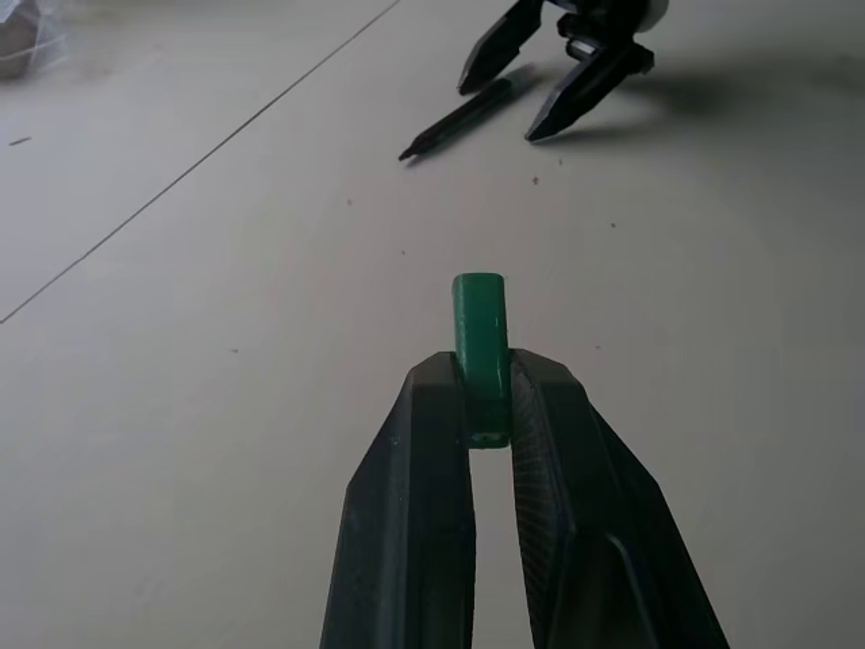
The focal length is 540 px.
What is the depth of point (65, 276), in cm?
23.9
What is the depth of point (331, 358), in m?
0.20
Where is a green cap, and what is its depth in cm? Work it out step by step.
Position in the image: (477, 353)
Endpoints: (477, 274), (488, 448)
Span in pixels = √((488 - 477)² + (448 - 274)²) = 174 px
Physical span ≈ 3.3 cm
Depth = focal length · physical span / span in pixels = 540 · 3.3 / 174 = 10.2 cm
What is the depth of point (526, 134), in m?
0.29
